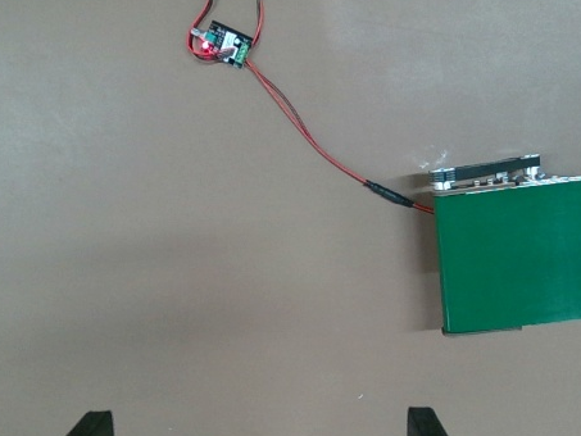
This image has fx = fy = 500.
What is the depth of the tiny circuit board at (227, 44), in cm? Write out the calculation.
Real size ≈ 5.0 cm
Edge pixels: (205, 33), (247, 54)
Apparent size = sqrt((247 - 205)^2 + (54 - 33)^2) = 47 px
Depth = focal length * real size / apparent size = 500 * 5.0 / 47 = 53.2 cm
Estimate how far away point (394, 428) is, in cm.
62.8
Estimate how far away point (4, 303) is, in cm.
61.5
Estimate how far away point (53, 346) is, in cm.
62.4
